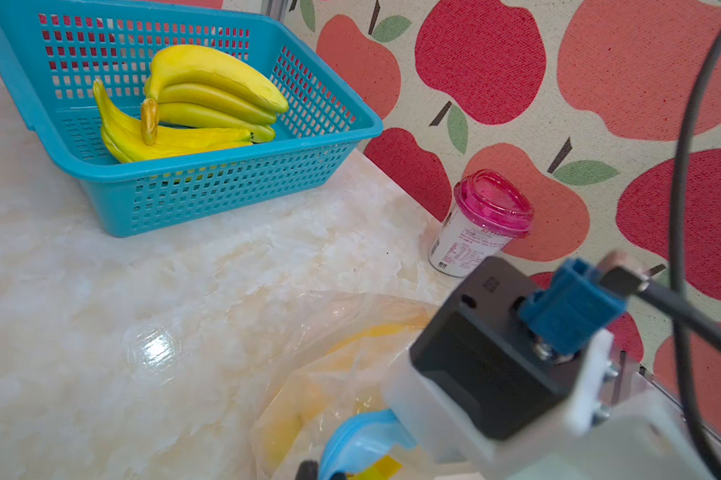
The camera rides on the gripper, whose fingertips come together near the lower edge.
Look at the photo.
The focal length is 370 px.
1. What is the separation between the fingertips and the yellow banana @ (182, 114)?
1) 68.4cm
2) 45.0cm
2
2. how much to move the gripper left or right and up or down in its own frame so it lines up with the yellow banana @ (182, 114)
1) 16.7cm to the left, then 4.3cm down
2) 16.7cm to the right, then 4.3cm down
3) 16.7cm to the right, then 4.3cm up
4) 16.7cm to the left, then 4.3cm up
4
